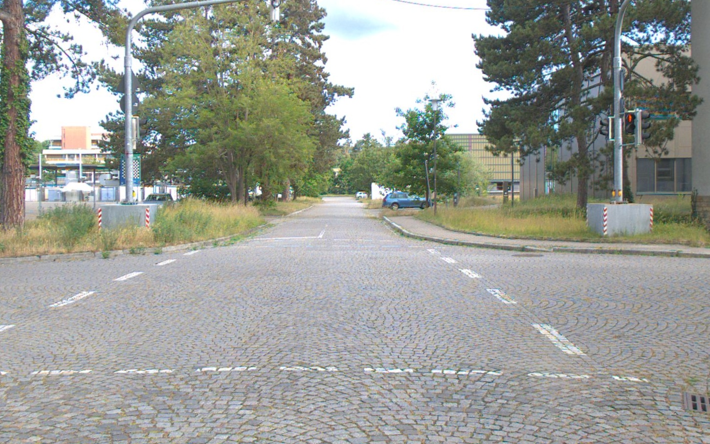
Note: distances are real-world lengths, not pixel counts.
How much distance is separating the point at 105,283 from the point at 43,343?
519 cm

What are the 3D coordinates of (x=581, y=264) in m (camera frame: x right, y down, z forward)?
(4.39, 0.79, 15.64)

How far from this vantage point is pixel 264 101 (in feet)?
167

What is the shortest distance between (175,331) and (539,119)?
31.2 metres

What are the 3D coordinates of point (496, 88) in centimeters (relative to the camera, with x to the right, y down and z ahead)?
(716, -648, 4066)

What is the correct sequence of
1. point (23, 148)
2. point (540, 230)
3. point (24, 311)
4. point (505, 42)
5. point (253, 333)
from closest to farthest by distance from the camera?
point (253, 333) → point (24, 311) → point (23, 148) → point (540, 230) → point (505, 42)

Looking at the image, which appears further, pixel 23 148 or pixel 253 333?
pixel 23 148

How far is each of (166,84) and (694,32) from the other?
3536 cm

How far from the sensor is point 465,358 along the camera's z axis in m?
7.21

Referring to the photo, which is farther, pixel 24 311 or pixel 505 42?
pixel 505 42

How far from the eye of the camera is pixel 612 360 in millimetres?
7426

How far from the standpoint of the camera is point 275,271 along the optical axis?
14.5 metres

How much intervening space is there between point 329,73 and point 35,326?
191 ft

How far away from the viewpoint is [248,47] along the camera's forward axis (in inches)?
2112

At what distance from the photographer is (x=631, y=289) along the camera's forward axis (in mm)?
11956

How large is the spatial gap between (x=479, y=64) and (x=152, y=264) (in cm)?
2701

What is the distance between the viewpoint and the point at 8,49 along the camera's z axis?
2178cm

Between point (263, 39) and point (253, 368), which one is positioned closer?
point (253, 368)

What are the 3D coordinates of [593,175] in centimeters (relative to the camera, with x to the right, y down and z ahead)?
(1051, -197, 3542)

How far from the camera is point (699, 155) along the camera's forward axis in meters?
39.0

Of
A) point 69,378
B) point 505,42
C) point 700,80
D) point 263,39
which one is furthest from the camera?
point 263,39

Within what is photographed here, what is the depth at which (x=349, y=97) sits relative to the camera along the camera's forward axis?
6529 cm

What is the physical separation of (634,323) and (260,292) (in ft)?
16.8
